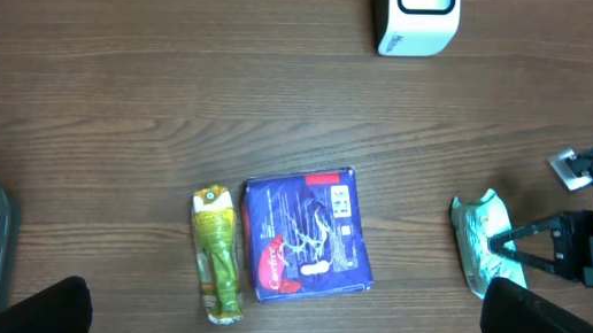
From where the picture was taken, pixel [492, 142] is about 49.6 centimeters away.
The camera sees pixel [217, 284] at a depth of 36.2 centimeters.
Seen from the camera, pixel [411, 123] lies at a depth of 48.6 centimeters.
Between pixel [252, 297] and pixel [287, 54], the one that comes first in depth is pixel [252, 297].
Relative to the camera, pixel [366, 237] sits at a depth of 44.9 centimeters.
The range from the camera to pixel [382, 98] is 48.7 centimeters.
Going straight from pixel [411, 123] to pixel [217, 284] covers 30.9 centimeters.
